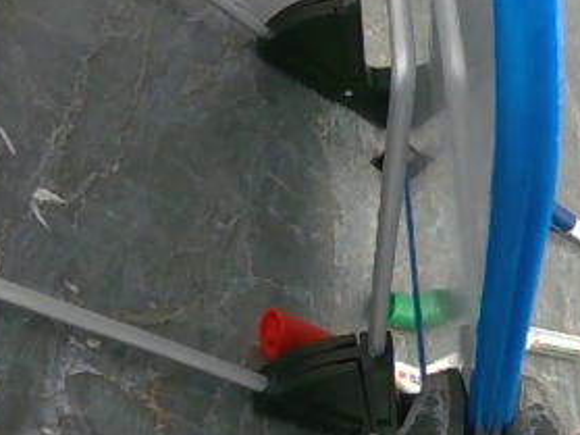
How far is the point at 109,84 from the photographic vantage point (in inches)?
11.52

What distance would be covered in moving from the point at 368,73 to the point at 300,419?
159mm

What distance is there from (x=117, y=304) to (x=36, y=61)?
0.250 feet

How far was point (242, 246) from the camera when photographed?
11.53 inches

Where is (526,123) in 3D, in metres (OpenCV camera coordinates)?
(0.023, -0.009, 0.086)

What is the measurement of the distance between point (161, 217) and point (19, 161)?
4.1cm

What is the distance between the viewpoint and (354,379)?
256 millimetres

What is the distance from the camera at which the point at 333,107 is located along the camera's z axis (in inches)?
14.64

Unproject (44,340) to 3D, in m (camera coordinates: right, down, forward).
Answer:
(-0.056, 0.029, 0.230)

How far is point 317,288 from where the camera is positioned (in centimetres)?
30.5

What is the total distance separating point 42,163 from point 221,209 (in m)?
0.057

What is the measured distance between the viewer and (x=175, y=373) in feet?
0.816

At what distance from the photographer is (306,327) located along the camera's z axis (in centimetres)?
28.5

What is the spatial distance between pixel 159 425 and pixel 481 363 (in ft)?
0.472

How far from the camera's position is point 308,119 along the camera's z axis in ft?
1.168

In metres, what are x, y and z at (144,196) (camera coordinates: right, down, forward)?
(-0.040, -0.006, 0.277)

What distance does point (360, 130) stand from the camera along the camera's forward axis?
0.378 metres
